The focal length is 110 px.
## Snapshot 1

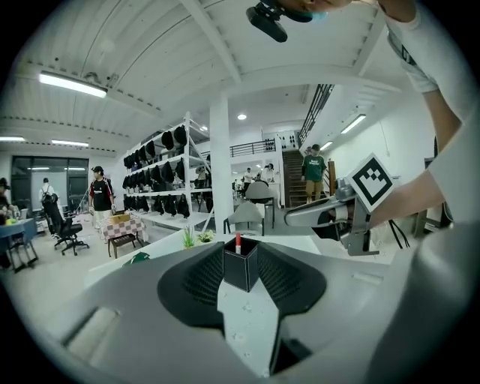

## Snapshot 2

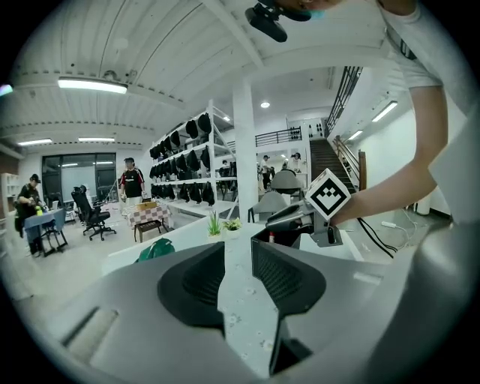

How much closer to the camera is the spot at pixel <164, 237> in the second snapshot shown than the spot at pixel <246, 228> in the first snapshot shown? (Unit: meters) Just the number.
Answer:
1.480
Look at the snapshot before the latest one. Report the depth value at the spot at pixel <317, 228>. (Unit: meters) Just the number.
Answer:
0.204
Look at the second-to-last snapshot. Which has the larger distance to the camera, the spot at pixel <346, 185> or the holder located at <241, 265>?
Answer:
holder located at <241, 265>
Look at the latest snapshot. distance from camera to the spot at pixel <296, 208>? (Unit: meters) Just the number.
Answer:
0.270
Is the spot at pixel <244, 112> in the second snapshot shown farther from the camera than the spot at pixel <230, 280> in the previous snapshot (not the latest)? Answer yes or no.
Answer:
yes
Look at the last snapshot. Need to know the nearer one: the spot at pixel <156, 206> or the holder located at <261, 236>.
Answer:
holder located at <261, 236>
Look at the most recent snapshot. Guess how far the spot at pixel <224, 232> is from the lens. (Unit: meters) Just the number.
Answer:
0.451
